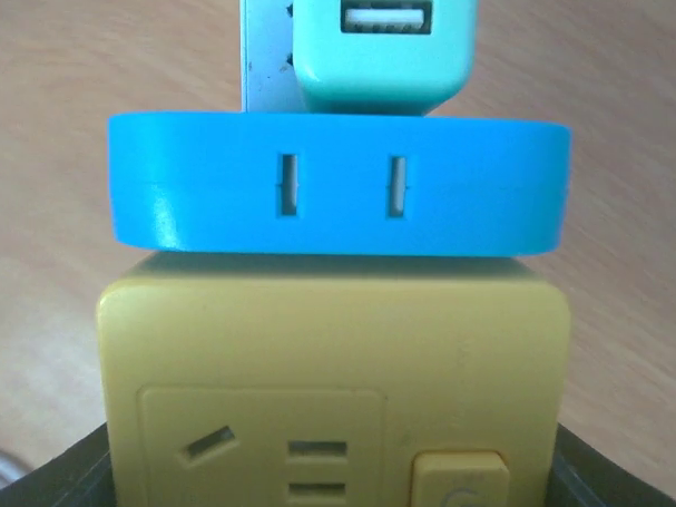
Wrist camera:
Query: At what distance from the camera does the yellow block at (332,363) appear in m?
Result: 0.054
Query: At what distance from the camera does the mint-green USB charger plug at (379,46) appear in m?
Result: 0.059
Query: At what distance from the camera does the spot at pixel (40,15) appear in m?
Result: 0.281
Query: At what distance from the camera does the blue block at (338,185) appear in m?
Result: 0.051
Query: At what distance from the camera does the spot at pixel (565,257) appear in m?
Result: 0.240
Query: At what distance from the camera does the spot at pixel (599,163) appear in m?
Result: 0.242
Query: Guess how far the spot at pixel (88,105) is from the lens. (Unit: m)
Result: 0.273
